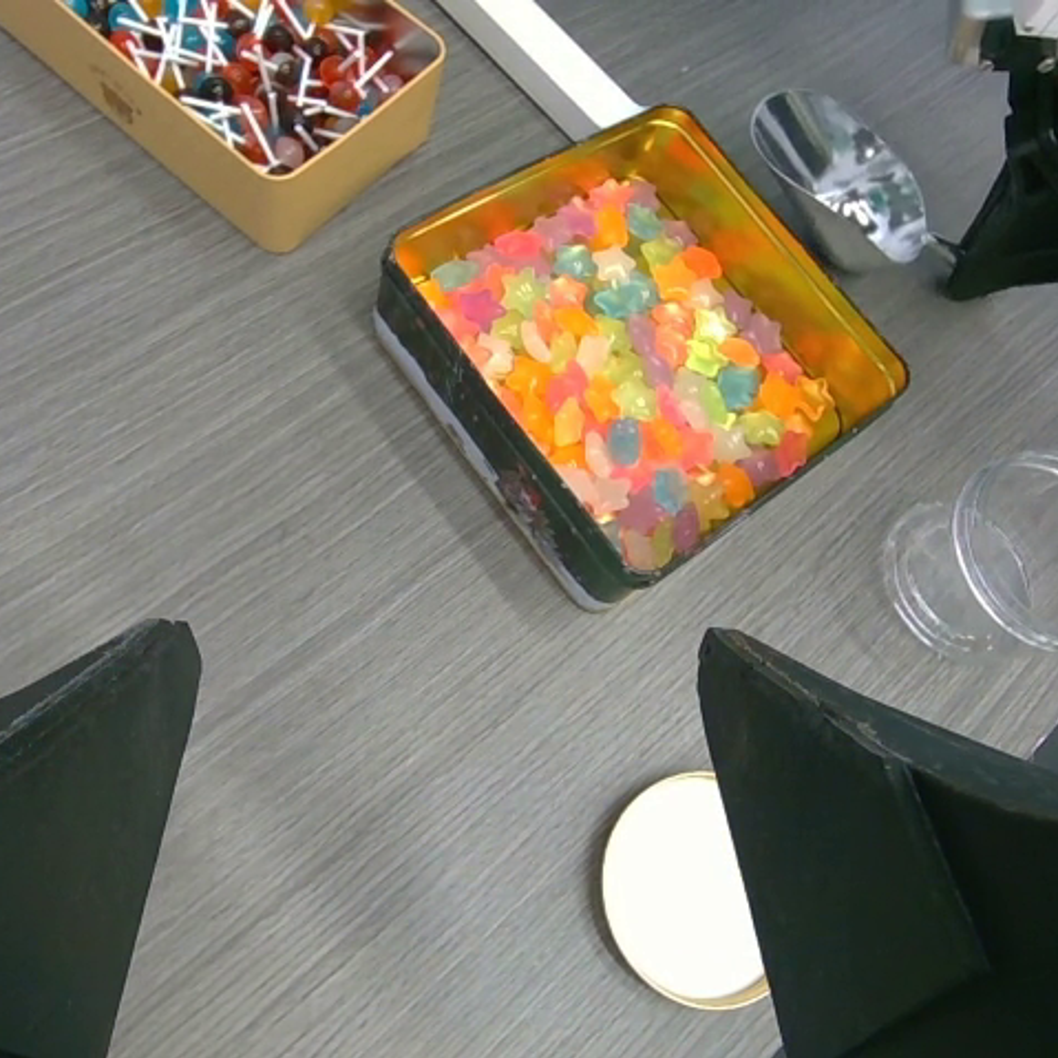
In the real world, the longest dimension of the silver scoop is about 10.4 cm.
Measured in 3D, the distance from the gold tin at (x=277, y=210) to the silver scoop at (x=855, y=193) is 27.2 cm.
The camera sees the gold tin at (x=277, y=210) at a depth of 36.0 cm.
